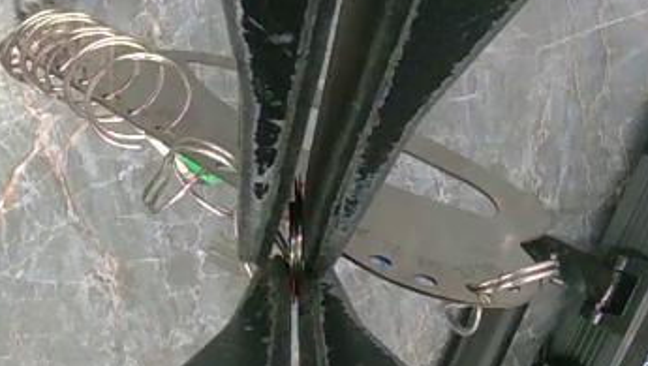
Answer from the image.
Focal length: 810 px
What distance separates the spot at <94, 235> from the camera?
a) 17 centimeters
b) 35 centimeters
b) 35 centimeters

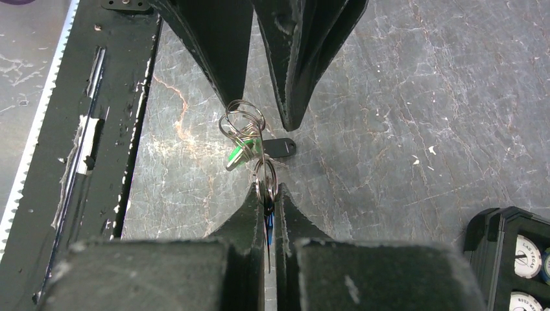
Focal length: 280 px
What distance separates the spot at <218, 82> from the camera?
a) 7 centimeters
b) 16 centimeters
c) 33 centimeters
b) 16 centimeters

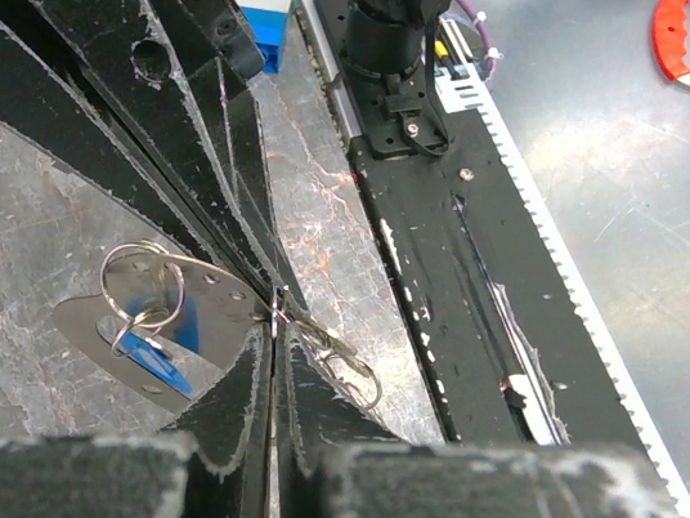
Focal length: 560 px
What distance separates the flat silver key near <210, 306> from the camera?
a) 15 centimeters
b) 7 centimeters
a) 15 centimeters

